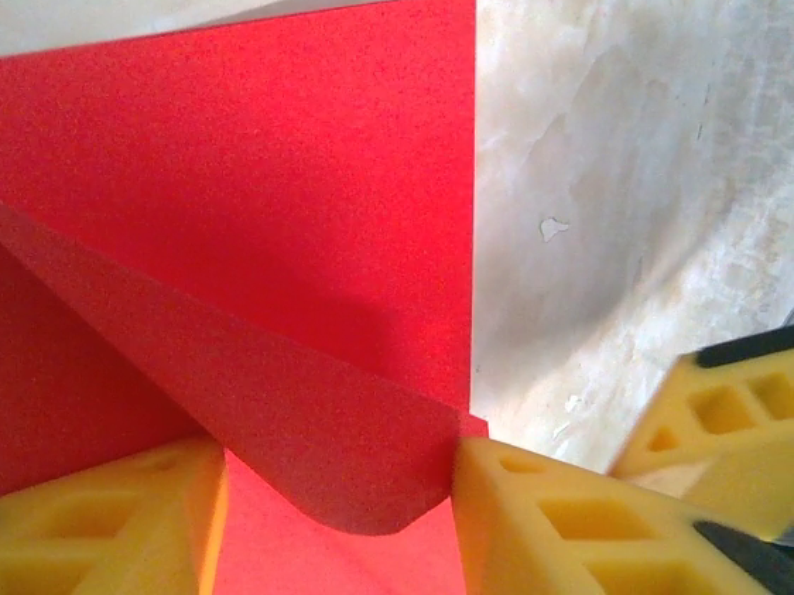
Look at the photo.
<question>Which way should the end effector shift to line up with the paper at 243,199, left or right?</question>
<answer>left</answer>
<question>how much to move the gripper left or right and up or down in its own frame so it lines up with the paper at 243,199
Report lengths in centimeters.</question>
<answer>left 1.4 cm, then up 4.3 cm</answer>
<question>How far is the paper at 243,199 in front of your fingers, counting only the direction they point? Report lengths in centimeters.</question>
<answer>1.0 cm</answer>
